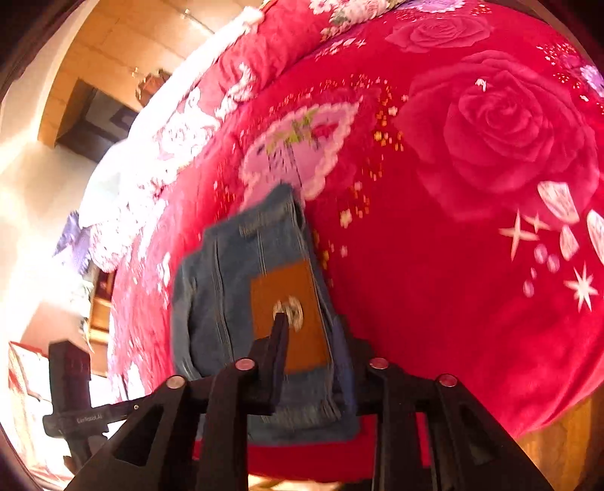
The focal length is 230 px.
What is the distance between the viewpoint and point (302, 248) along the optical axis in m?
0.201

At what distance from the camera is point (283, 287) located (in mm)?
195

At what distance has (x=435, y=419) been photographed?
0.184 feet

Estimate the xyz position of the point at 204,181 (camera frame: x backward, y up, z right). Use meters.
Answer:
(-0.458, 0.171, -0.227)

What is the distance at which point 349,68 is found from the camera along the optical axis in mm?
298

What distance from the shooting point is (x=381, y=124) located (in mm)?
216

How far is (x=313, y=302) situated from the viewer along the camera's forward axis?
17.6 cm

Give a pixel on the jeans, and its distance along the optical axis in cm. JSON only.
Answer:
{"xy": [227, 294], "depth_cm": 22.4}

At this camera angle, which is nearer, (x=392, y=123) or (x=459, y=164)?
(x=459, y=164)

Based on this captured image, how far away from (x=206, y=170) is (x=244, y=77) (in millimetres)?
259

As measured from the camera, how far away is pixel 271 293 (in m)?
0.199

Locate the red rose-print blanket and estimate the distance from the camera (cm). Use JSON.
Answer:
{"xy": [490, 151], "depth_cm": 13.6}

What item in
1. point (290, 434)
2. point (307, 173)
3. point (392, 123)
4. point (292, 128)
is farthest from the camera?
point (292, 128)

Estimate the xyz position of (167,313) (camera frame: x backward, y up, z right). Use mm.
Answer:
(-377, -103, -267)

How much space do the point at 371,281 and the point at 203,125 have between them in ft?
2.054

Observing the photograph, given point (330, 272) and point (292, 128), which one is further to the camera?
point (292, 128)

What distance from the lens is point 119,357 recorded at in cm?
59.9

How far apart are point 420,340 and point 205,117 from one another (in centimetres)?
67.4

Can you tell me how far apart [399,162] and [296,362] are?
0.629ft
